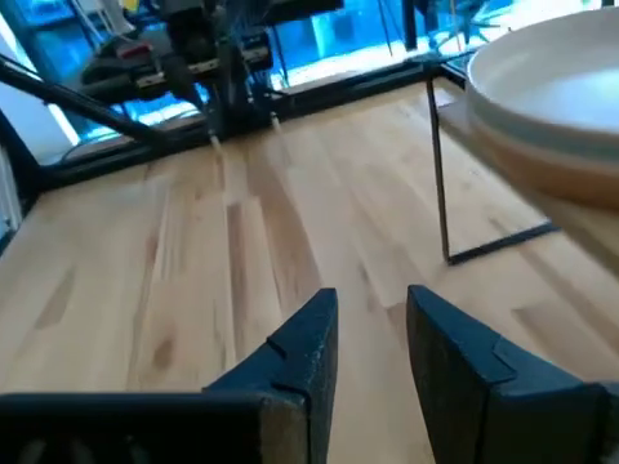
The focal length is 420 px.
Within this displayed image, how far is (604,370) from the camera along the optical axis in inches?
10.61

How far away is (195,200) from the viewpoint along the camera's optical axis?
592mm

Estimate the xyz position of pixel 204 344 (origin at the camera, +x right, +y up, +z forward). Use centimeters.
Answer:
(-9.3, -10.0, 37.7)

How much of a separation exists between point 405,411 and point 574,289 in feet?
0.567

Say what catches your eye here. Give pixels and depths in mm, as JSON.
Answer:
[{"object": "cream plate", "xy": [610, 89], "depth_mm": 229}]

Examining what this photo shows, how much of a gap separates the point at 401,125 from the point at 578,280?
365mm

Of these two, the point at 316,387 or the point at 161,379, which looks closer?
the point at 316,387

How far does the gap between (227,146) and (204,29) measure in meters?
0.210

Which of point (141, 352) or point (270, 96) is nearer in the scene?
point (141, 352)

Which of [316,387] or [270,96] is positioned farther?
[270,96]

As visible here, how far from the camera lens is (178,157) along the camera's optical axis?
2.364ft

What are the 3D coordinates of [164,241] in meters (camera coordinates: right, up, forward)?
(-0.178, -0.012, 0.527)

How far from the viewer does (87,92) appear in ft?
3.279

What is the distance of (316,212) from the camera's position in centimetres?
49.9

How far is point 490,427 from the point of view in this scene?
0.059 m

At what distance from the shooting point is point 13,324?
467mm

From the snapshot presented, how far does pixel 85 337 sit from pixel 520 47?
17.88 inches

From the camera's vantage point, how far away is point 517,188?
0.724 ft
